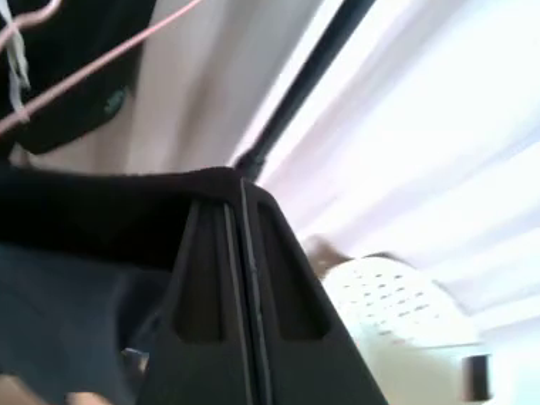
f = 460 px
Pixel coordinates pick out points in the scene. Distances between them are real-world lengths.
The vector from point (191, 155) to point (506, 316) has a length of 90.8 centimetres.
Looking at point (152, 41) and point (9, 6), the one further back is point (152, 41).
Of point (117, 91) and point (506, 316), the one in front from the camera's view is point (117, 91).
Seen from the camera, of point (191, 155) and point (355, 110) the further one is point (191, 155).
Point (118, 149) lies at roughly 86.1 centimetres from the camera.
